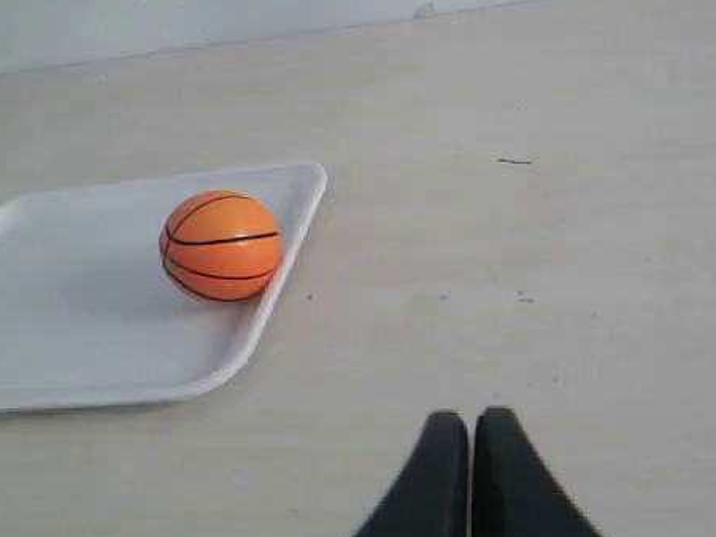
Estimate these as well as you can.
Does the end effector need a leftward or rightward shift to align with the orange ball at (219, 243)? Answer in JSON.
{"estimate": "left"}
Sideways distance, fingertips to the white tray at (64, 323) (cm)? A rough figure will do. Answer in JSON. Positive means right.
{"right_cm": -23}
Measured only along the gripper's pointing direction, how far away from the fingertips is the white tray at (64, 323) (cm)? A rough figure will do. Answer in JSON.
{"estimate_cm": 31}
